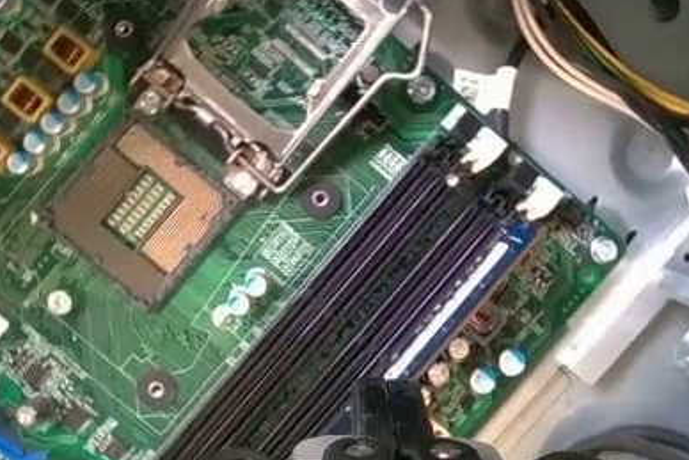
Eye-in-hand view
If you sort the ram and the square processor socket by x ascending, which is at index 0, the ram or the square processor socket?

the square processor socket

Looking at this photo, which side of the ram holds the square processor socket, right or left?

left

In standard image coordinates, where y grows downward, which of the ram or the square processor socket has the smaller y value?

the square processor socket

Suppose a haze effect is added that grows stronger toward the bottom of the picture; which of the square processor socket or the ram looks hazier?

the ram

